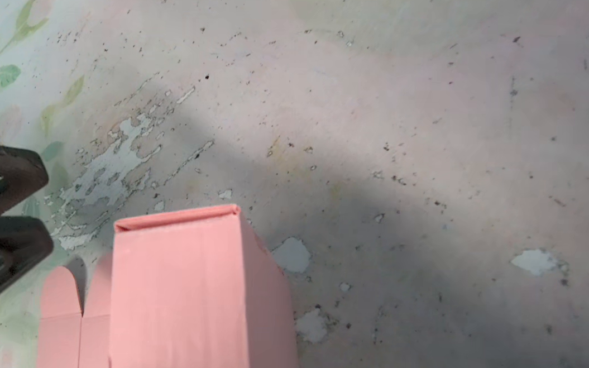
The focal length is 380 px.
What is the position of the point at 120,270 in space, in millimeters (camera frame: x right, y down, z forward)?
(-50, 24, 100)

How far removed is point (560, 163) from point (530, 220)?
2.6 cm

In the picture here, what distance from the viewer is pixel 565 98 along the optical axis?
20.1cm

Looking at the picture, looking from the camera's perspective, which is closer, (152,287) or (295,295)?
(152,287)

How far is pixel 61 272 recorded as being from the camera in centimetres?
23.7

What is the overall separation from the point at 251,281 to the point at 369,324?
9.4cm

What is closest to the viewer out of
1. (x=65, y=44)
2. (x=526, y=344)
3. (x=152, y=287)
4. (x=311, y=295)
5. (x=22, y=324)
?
(x=152, y=287)

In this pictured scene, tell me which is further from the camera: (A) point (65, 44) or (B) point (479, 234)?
(A) point (65, 44)

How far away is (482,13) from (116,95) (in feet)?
0.79

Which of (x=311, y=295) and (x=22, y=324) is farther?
(x=22, y=324)

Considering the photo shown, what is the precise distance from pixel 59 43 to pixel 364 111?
29.6 centimetres

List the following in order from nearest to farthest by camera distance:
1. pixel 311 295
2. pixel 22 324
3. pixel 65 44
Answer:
pixel 311 295 < pixel 22 324 < pixel 65 44

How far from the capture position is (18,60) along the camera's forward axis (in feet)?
1.14

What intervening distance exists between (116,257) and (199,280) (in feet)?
0.09

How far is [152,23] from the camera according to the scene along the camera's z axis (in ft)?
1.00

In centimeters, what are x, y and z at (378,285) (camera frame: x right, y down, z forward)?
(3.7, 4.6, 18.8)

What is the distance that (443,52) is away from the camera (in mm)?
225

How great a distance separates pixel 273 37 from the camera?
26.1cm

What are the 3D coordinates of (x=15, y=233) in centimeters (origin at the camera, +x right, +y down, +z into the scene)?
(-8.8, 1.4, 10.3)

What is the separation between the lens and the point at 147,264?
0.10 metres

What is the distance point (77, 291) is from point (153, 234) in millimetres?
172

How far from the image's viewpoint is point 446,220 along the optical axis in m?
0.19

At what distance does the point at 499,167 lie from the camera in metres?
0.20
